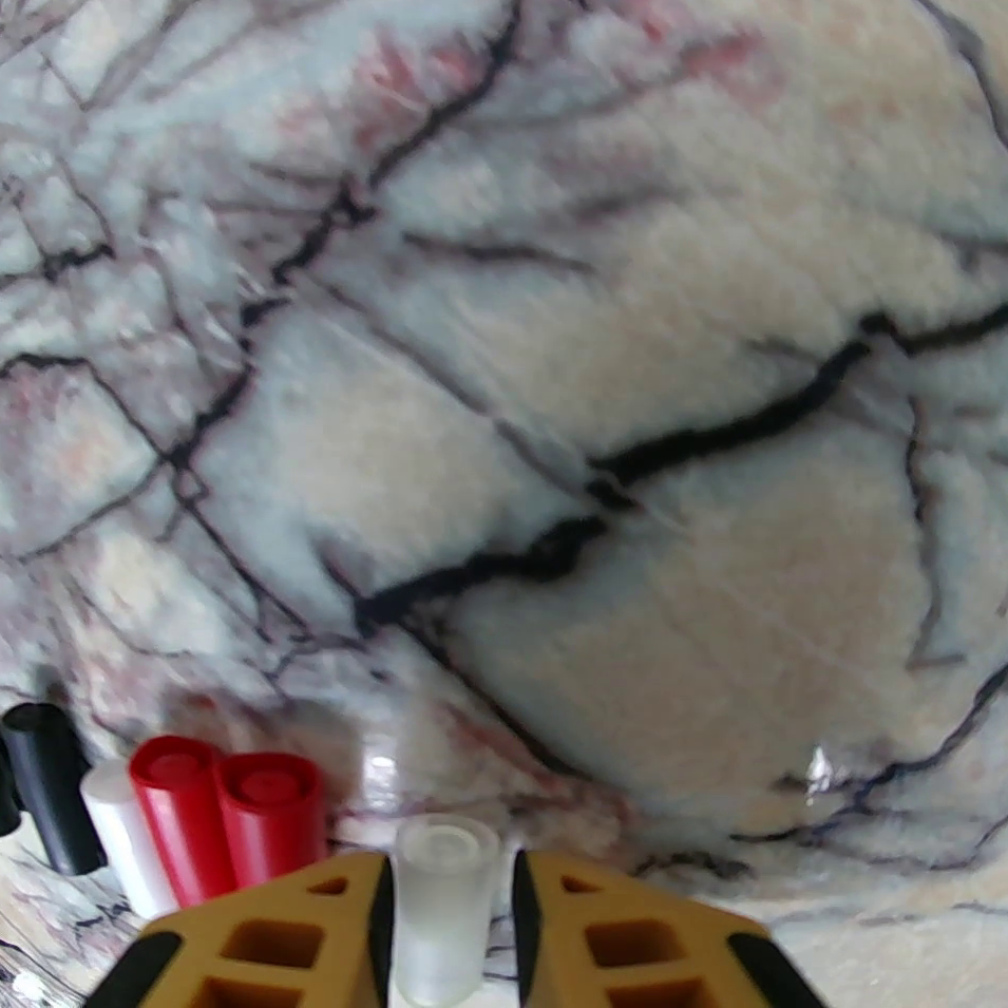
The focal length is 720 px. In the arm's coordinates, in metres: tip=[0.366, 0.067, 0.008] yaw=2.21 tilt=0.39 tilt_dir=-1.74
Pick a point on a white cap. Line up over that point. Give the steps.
White cap: at (448, 874)
Spot straight below the gripper: (488, 799)
Error right in the image ≈ -0.003 m
Error up in the image ≈ -0.008 m
Image right, in the arm's axes = (cos(yaw), sin(yaw)) = (cos(2.21), sin(2.21)) = (-0.597, 0.803)
Image up, in the arm's axes = (-sin(yaw), cos(yaw)) = (-0.803, -0.597)
Move = error right × image right + error up × image up = -0.003 × (-0.597, 0.803) + (-0.008) × (-0.803, -0.597) = (0.008, 0.002) m
Goal = tip + move = (0.366, 0.067) + (0.008, 0.002) = (0.374, 0.069) m
Distance to move = √(0.008² + 0.002²) = 0.008 m
Already lined up (within 0.02 m)? 0.008 < 0.02, so yes
